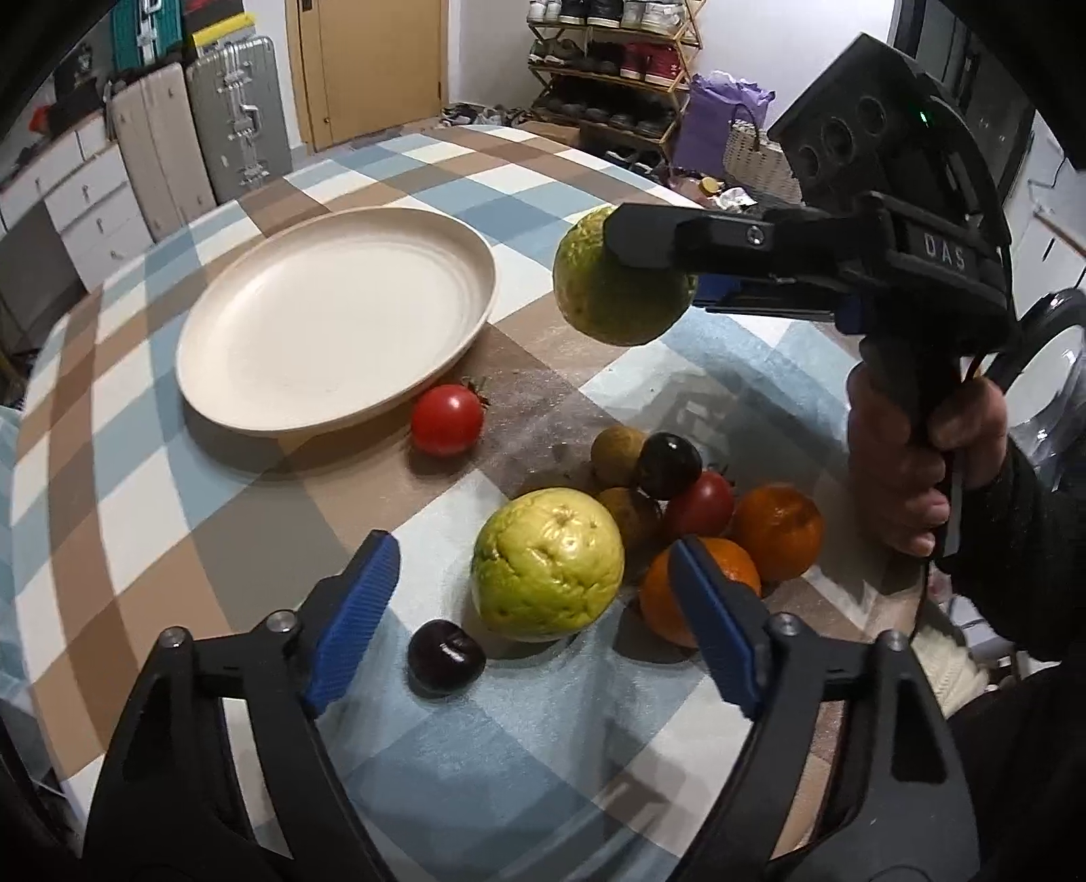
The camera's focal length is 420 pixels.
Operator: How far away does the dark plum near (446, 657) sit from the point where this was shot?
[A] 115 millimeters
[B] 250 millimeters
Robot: A
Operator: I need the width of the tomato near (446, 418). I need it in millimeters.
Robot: 30 millimeters
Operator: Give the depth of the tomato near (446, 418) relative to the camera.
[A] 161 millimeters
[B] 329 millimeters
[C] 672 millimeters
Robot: A
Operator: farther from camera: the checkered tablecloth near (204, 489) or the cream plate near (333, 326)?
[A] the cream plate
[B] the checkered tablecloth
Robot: A
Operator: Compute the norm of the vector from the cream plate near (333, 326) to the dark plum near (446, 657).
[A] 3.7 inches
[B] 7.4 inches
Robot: B
